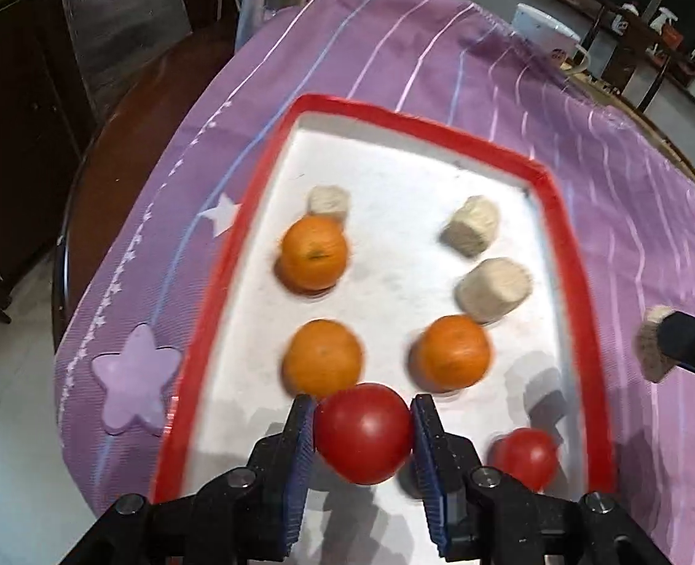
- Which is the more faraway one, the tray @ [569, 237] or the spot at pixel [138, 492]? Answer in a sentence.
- Of the pair the tray @ [569, 237] and the spot at pixel [138, 492], the one farther out is the tray @ [569, 237].
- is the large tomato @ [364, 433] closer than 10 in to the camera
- Yes.
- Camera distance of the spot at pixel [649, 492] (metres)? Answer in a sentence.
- The spot at pixel [649, 492] is at a depth of 0.163 m.
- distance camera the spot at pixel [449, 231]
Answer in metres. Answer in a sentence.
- In camera coordinates, the spot at pixel [449, 231] has a depth of 0.224 m.
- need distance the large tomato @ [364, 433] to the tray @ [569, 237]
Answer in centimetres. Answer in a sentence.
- Measured point to point, the large tomato @ [364, 433] and the tray @ [569, 237] are 20.8 cm apart.
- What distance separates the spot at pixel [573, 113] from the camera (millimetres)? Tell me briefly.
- The depth of the spot at pixel [573, 113] is 424 mm.
